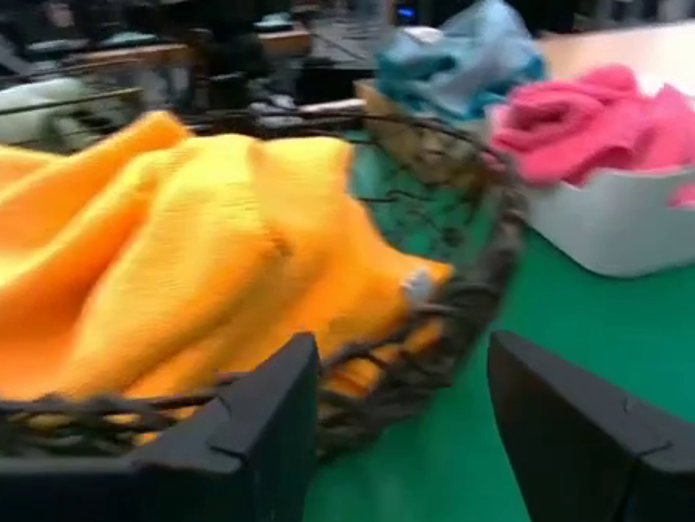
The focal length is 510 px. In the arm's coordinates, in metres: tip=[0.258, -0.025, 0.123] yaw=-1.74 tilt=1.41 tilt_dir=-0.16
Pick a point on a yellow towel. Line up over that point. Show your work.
Yellow towel: pixel (140, 257)
Spot straight below the gripper: below the picture
Gap right in the picture ≈ -0.102 m
Gap up in the picture ≈ 0.102 m
Picture right, in the arm's axes = (cos(yaw), sin(yaw)) = (cos(-1.74), sin(-1.74)) = (-0.168, -0.986)
Picture up, in the arm's axes = (-sin(yaw), cos(yaw)) = (0.986, -0.168)
Move = gap right * picture right + gap up * picture up = -0.102 * (-0.168, -0.986) + 0.102 * (0.986, -0.168) = (0.118, 0.083) m
Target = tip + move = (0.258, -0.025) + (0.118, 0.083) = (0.376, 0.058) m
Distance to move = sqrt(0.118^2 + 0.083^2) = 0.144 m
Lined up already (within 0.02 m)? 0.144 >= 0.02, so no
